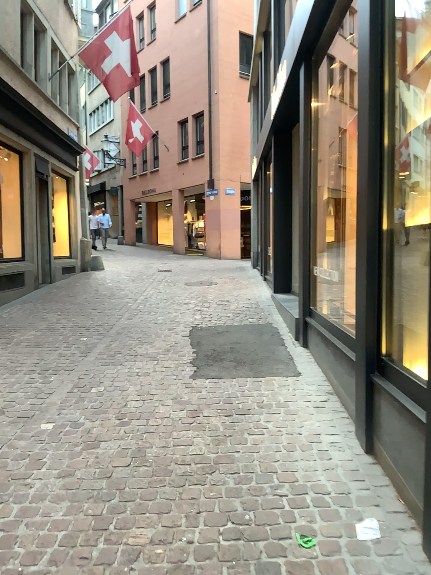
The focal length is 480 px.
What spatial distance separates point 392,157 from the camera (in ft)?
8.40

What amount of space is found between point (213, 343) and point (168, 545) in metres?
3.10

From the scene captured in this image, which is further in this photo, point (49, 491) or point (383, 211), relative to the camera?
point (383, 211)

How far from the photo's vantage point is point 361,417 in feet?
8.77

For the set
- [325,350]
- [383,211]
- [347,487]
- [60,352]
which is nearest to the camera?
[347,487]

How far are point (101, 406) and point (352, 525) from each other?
77.3 inches

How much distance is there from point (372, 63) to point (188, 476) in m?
2.34

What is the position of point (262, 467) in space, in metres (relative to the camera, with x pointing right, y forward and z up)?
(0.25, 2.51, -0.97)

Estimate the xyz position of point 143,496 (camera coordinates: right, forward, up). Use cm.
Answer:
(-34, 227, -102)

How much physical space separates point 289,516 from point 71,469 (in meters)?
1.17

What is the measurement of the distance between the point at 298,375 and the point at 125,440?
1648mm

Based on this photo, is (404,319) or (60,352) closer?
(404,319)

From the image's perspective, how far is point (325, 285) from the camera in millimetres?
3912

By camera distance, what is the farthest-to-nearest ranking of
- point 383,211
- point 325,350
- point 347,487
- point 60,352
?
point 60,352
point 325,350
point 383,211
point 347,487

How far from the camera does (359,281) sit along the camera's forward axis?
2629 mm

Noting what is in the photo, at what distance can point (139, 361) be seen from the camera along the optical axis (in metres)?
4.46

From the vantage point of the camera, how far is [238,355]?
4.57 metres

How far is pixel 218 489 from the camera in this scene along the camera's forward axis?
2311mm

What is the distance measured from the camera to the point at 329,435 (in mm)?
2840

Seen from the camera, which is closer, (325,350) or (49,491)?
(49,491)

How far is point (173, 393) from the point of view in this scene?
11.9 feet

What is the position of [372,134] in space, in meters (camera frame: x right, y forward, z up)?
(0.84, 2.56, 0.78)

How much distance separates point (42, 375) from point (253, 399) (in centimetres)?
186
